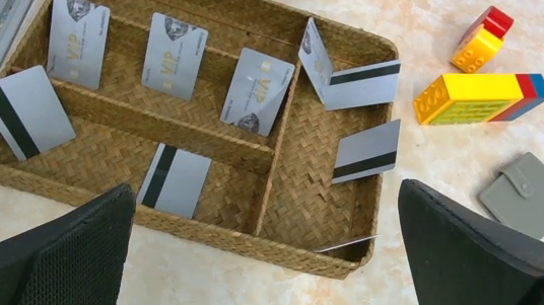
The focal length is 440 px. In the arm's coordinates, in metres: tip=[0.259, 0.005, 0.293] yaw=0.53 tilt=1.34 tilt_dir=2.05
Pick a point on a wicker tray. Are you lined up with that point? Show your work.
Wicker tray: pixel (298, 220)
Where the gripper would land, going straight down: (204, 291)
Gap right in the picture ≈ 0.088 m
Gap up in the picture ≈ 0.069 m
Picture right, in the arm's axes = (cos(yaw), sin(yaw)) = (cos(0.53), sin(0.53)) = (0.863, 0.506)
Picture up, in the arm's axes = (-sin(yaw), cos(yaw)) = (-0.506, 0.863)
Move = gap right * picture right + gap up * picture up = 0.088 * (0.863, 0.506) + 0.069 * (-0.506, 0.863) = (0.041, 0.104) m
New position = tip + move = (0.259, 0.005) + (0.041, 0.104) = (0.300, 0.109) m
Length of the move = sqrt(0.041^2 + 0.104^2) = 0.112 m
Lined up (within 0.02 m)? 0.112 >= 0.02, so no
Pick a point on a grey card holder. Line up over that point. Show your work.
Grey card holder: pixel (526, 199)
Where the gripper would land, going straight down: (204, 291)
Gap right in the picture ≈ 0.349 m
Gap up in the picture ≈ 0.105 m
Picture right, in the arm's axes = (cos(yaw), sin(yaw)) = (cos(0.53), sin(0.53)) = (0.863, 0.506)
Picture up, in the arm's axes = (-sin(yaw), cos(yaw)) = (-0.506, 0.863)
Move = gap right * picture right + gap up * picture up = 0.349 * (0.863, 0.506) + 0.105 * (-0.506, 0.863) = (0.248, 0.267) m
New position = tip + move = (0.259, 0.005) + (0.248, 0.267) = (0.507, 0.272) m
Length of the move = sqrt(0.248^2 + 0.267^2) = 0.364 m
Lined up before the move (within 0.02 m)? 0.364 >= 0.02, so no
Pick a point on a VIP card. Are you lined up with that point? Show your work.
VIP card: pixel (263, 72)
Where the gripper would land, going straight down: (204, 291)
Gap right in the picture ≈ 0.039 m
Gap up in the picture ≈ 0.197 m
Picture right, in the arm's axes = (cos(yaw), sin(yaw)) = (cos(0.53), sin(0.53)) = (0.863, 0.506)
Picture up, in the arm's axes = (-sin(yaw), cos(yaw)) = (-0.506, 0.863)
Move = gap right * picture right + gap up * picture up = 0.039 * (0.863, 0.506) + 0.197 * (-0.506, 0.863) = (-0.066, 0.190) m
New position = tip + move = (0.259, 0.005) + (-0.066, 0.190) = (0.193, 0.195) m
Length of the move = sqrt((-0.066)^2 + 0.190^2) = 0.201 m
Lined up (within 0.02 m)? 0.201 >= 0.02, so no
